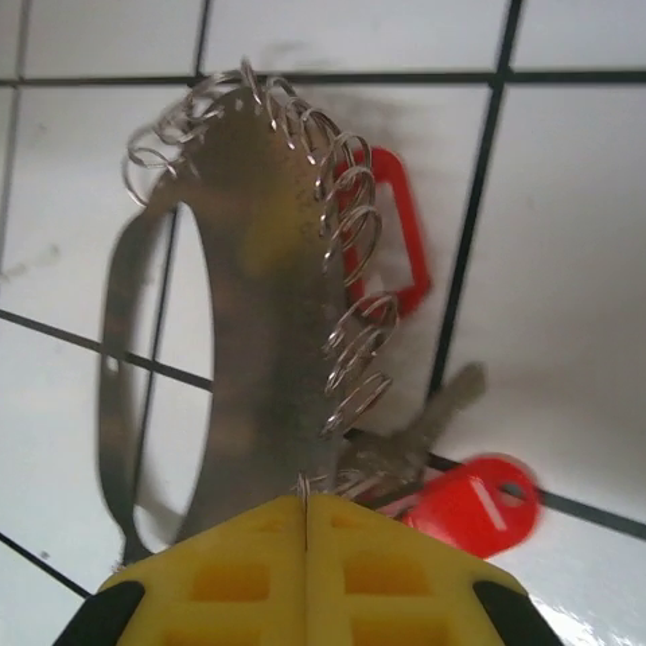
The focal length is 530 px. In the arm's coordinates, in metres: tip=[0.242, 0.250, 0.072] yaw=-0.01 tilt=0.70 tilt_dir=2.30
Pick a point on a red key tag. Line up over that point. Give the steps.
Red key tag: pixel (478, 508)
Where the gripper would land: (413, 460)
Offset right in the image ≈ 0.017 m
Offset up in the image ≈ -0.011 m
Image right, in the arm's axes = (cos(yaw), sin(yaw)) = (cos(-0.01), sin(-0.01)) = (1.000, -0.010)
Image up, in the arm's axes = (-sin(yaw), cos(yaw)) = (0.010, 1.000)
Move = offset right × image right + offset up × image up = 0.017 × (1.000, -0.010) + (-0.011) × (0.010, 1.000) = (0.017, -0.011) m
New position = tip + move = (0.242, 0.250) + (0.017, -0.011) = (0.259, 0.239) m
Length of the move = √(0.017² + (-0.011)²) = 0.02025 m
Lined up before the move (within 0.02 m)? 0.02025 ≥ 0.02, so no
